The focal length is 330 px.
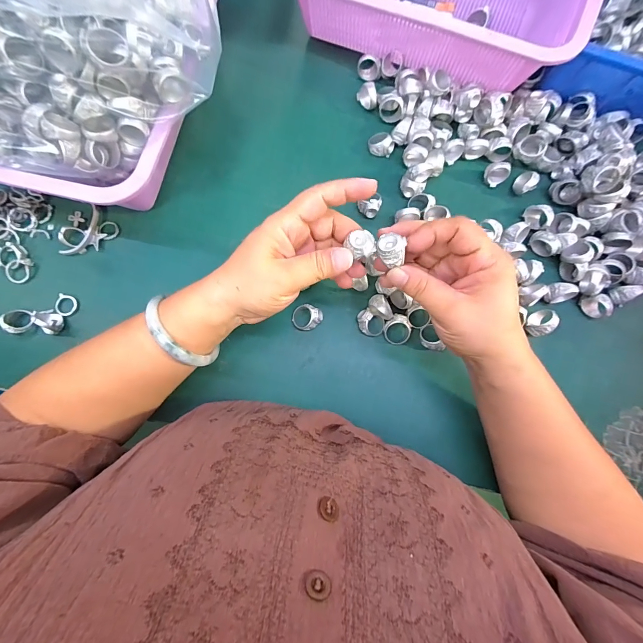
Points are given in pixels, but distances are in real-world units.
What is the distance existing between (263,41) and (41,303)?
38.6cm

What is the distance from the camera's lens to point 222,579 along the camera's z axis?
0.497ft

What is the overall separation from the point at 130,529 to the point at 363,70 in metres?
0.464

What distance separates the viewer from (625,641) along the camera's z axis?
6.95 inches

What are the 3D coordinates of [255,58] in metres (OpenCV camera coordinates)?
(-0.081, -0.315, 0.386)

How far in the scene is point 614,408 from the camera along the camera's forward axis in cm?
33.9

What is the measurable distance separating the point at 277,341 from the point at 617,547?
300 mm

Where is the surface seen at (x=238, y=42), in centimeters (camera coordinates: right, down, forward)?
(-10.0, -33.2, 38.3)

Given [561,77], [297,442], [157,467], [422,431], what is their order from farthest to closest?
[561,77] → [422,431] → [297,442] → [157,467]

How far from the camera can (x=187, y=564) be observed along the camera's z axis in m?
0.151

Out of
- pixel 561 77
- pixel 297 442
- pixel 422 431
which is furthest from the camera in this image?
pixel 561 77

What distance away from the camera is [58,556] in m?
0.143

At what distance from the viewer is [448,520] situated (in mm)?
201

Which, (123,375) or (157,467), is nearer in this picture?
(157,467)

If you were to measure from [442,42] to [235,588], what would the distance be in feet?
1.599

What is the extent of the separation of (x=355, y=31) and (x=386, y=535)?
0.475 m

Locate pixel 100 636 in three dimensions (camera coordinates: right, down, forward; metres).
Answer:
(-0.086, 0.122, 0.125)

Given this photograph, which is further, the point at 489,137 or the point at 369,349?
the point at 489,137

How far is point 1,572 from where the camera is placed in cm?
13.2

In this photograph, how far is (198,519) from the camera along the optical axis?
0.166 metres

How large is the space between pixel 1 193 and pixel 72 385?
250 millimetres

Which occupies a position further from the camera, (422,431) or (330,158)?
(330,158)

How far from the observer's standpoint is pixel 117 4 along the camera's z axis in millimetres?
239
